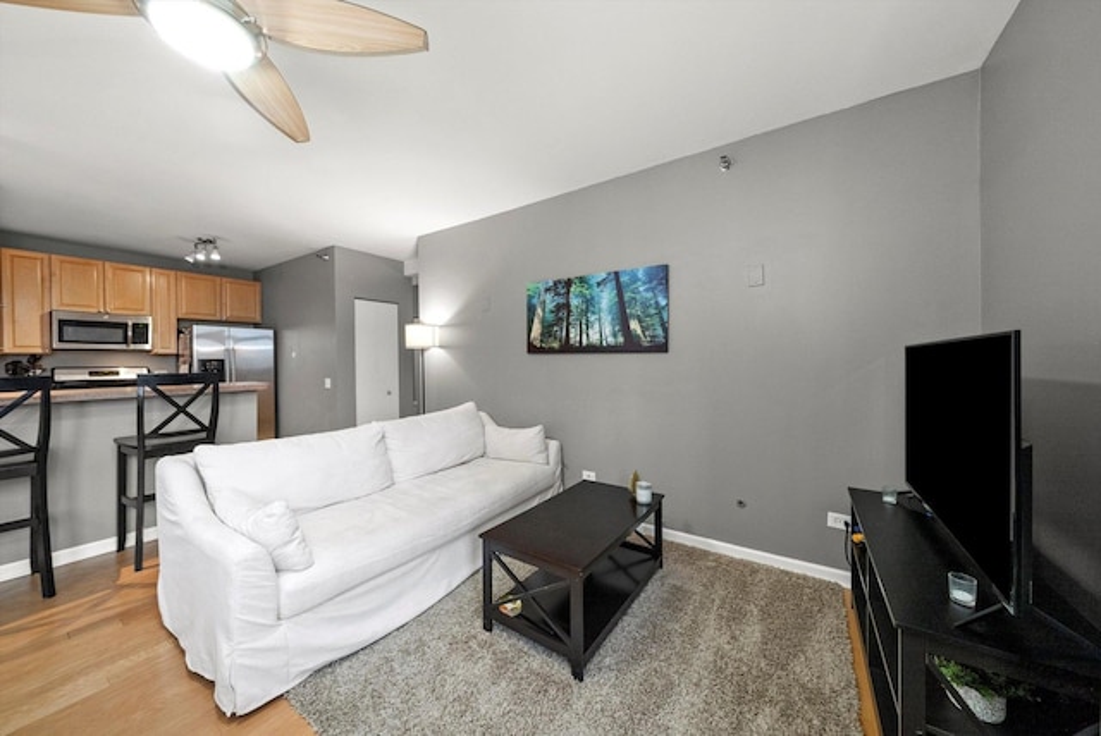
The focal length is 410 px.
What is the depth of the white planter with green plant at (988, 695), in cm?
102.1
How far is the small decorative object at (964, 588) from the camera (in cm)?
108.9
